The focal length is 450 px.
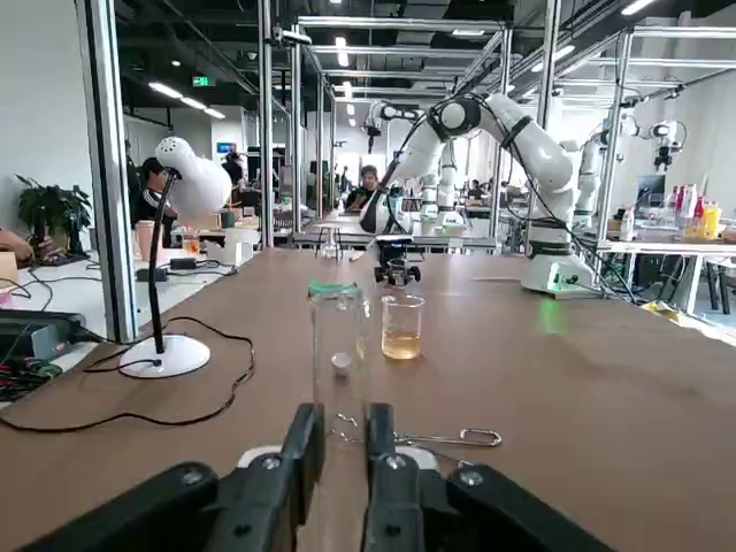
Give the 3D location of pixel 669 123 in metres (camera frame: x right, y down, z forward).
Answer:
(2.079, -1.102, 3.067)

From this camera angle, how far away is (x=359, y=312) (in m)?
0.147

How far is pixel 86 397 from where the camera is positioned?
2.001 ft

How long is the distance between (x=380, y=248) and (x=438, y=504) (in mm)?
1223

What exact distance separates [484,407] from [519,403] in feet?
0.186

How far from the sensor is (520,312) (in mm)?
1086

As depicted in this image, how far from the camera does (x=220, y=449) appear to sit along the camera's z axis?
50.4 centimetres

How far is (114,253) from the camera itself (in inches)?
30.35

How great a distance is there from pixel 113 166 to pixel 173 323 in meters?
0.337

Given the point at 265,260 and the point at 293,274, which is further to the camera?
the point at 265,260

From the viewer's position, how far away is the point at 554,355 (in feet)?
2.654

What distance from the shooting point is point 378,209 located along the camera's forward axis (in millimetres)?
1449

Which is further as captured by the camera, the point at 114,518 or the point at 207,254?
the point at 207,254

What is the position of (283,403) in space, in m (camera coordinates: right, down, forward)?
(-0.119, 0.166, 0.614)

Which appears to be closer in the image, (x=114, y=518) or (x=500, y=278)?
(x=114, y=518)

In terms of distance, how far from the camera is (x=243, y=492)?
0.096 m

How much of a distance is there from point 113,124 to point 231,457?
58.3 cm
